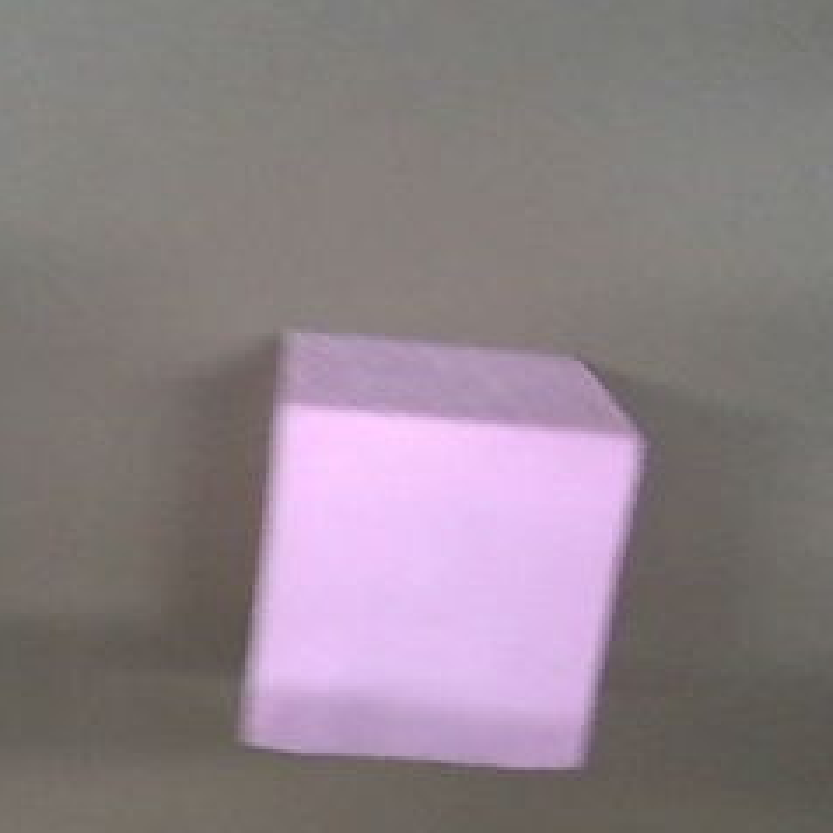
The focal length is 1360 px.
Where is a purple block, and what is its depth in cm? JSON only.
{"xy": [449, 481], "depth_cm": 22.3}
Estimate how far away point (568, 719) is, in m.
0.235
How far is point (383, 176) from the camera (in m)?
0.265
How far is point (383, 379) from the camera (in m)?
0.242
